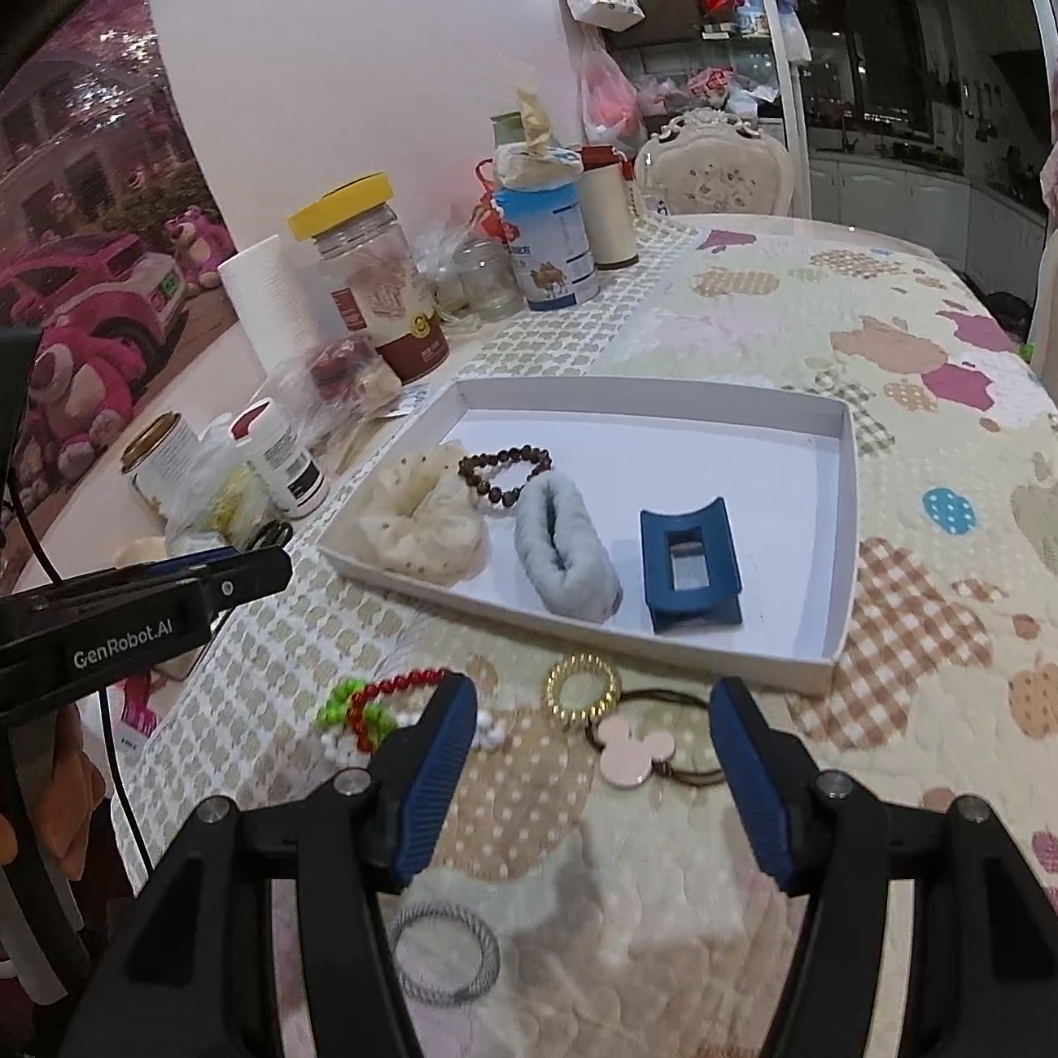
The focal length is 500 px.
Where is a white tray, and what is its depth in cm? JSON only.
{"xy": [640, 446], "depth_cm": 35.6}
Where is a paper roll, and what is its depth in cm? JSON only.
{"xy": [268, 295], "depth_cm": 40.2}
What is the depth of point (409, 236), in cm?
62.7
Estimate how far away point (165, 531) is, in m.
0.343
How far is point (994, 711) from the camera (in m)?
0.180
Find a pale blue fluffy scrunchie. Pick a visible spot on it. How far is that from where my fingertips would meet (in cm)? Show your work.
Where the fingertips would meet: pixel (591, 693), depth ≈ 12.9 cm
Pale blue fluffy scrunchie: pixel (558, 545), depth ≈ 25.6 cm
Ahead = object depth - fingertip depth = 25.6 - 12.9 = 12.7 cm
Right of the fingertips ≈ -1.6 cm
Down from the fingertips ≈ -4.2 cm
Straight-line distance = √(ahead² + right² + down²) = √(12.7² + (-1.6)² + (-4.2)²) = 13.5 cm
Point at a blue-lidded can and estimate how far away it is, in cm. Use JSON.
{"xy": [553, 262], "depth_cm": 52.8}
